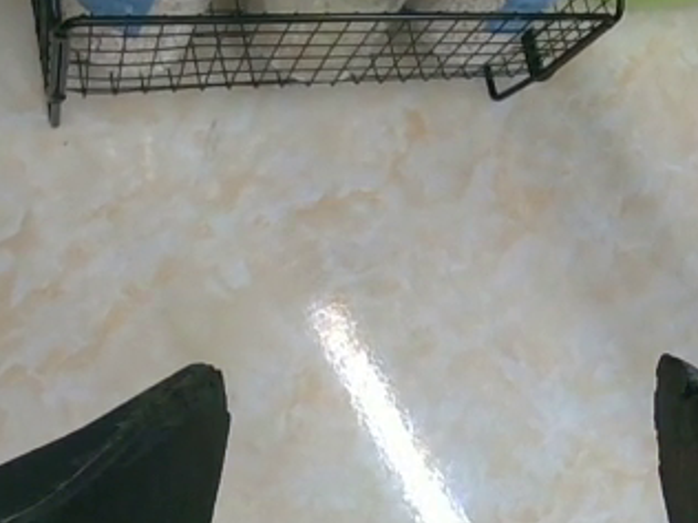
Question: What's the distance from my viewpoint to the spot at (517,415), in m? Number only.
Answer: 0.472

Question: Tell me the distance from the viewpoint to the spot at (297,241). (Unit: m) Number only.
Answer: 0.454

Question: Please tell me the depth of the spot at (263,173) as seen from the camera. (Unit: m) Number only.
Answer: 0.456

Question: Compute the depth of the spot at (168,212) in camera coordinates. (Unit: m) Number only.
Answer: 0.436

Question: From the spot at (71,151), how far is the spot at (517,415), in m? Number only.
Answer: 0.269

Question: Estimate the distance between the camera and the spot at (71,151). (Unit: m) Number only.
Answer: 0.427

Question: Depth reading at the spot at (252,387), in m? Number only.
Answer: 0.430

